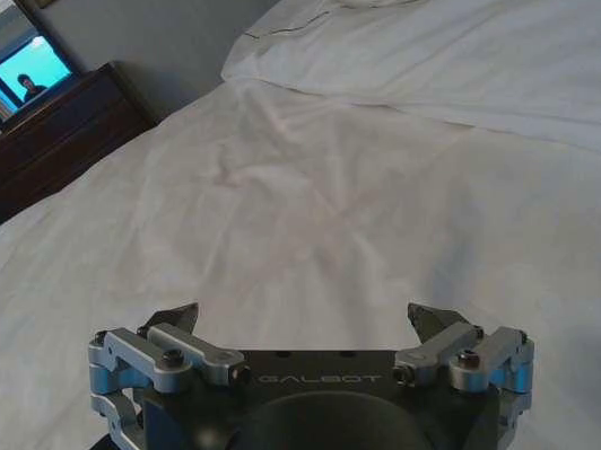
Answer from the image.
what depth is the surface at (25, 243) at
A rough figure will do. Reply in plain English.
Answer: That's 106 cm.
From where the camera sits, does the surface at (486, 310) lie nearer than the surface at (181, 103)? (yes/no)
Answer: yes
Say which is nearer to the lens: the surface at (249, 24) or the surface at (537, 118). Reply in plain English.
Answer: That would be the surface at (537, 118).
